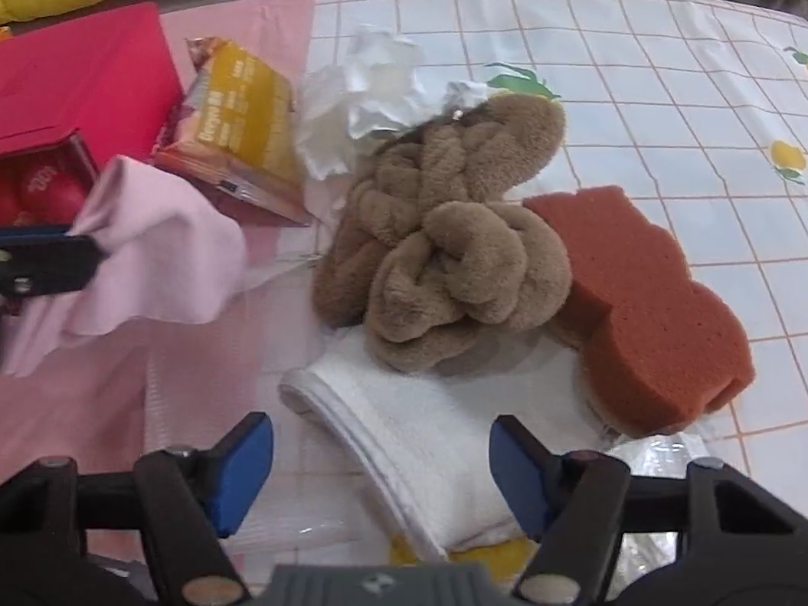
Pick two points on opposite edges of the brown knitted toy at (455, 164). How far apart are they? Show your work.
True size ≈ 13.3 cm
Edge pixels: (313, 283), (537, 96)
Size in the image = √((537 - 313)² + (283 - 96)²) = 292 px
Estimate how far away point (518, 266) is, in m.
0.193
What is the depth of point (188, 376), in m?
0.258
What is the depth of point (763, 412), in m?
0.222
